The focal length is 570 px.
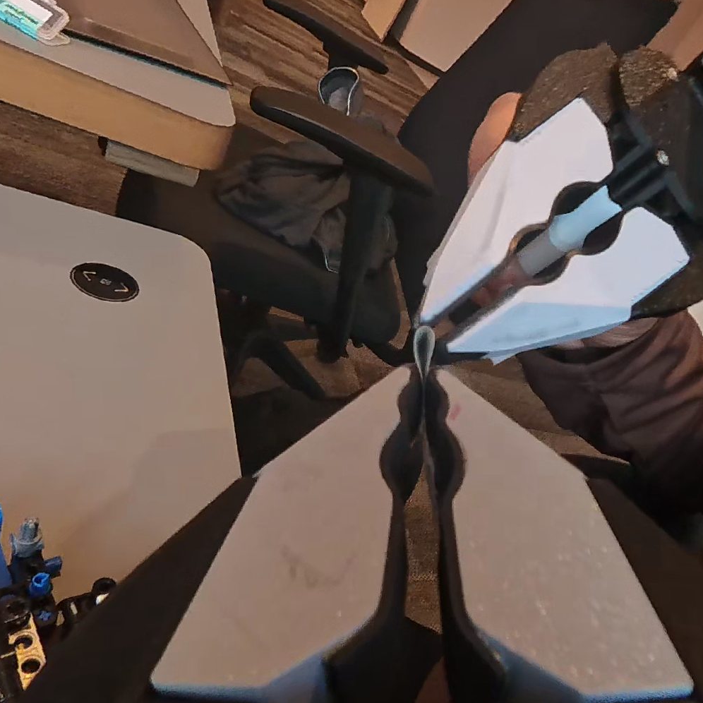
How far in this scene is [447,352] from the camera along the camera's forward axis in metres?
0.147

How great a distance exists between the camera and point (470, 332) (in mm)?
146

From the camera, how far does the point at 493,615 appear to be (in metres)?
0.067

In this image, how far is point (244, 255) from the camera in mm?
896

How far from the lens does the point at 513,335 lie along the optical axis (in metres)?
0.152

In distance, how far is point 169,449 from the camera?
0.932 ft
